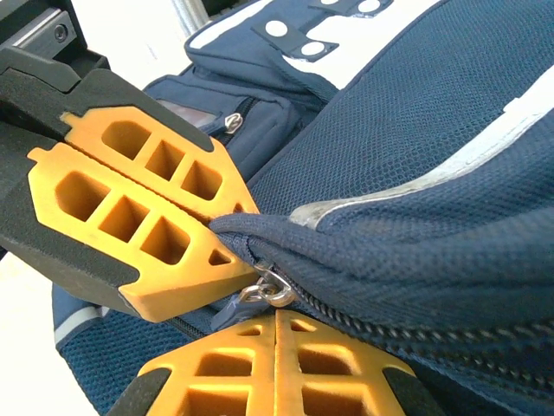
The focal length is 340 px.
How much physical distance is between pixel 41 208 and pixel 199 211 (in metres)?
0.033

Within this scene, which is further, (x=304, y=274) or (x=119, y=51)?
(x=119, y=51)

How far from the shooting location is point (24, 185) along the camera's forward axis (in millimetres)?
69

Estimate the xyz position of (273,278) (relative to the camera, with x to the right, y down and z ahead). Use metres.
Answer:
(-0.001, 0.017, 0.082)

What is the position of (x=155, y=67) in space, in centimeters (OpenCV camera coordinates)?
(-23.6, -26.7, 64.2)

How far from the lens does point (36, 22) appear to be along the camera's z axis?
0.098m

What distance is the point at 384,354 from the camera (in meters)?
0.069

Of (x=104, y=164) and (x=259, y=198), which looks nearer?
(x=104, y=164)

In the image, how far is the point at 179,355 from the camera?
68 millimetres

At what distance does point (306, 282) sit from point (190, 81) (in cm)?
24.3

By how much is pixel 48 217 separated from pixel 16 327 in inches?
10.66

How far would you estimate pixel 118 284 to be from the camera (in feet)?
0.226

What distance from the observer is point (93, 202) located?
0.080m

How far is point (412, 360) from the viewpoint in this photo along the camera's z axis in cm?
6.9

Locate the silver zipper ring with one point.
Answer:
(273,289)

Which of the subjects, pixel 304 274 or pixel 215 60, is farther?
pixel 215 60

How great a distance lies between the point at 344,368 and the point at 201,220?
4.8 centimetres

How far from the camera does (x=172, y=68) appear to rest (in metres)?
0.597
